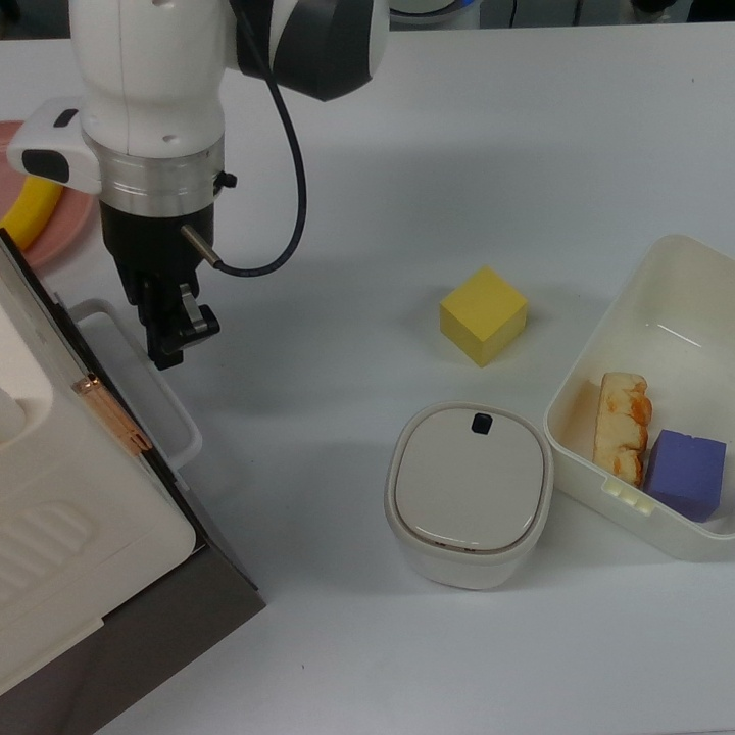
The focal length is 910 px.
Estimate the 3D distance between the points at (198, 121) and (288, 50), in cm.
7.6
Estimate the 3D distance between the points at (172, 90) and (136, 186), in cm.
7.4
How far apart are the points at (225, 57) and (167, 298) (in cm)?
18.7
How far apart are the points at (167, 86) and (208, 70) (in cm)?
2.6
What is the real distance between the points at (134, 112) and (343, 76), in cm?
13.5
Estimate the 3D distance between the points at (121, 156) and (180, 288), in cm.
12.2
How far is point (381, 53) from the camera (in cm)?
60.7
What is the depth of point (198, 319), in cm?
65.7
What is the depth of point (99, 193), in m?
0.583
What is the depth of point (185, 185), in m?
0.577
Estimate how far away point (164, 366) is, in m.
0.730
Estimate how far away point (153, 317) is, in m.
0.679
